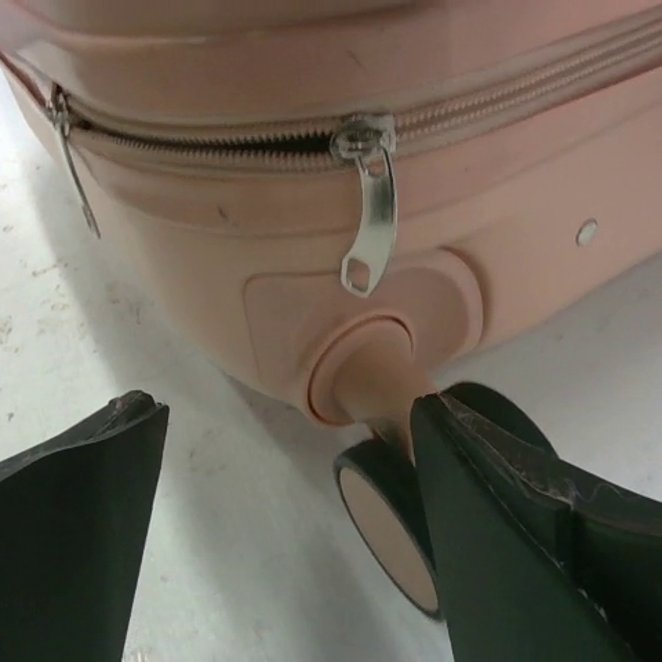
1. In the camera image, which side of the gripper is the wheel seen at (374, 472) on: left or right?
Right.
2. Would the gripper's fingertips be past the zip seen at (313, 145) after a 0.8 inches push forward? Return a boolean.
False
3. On screen, must the zip move down or up to reach the wheel?
Down.
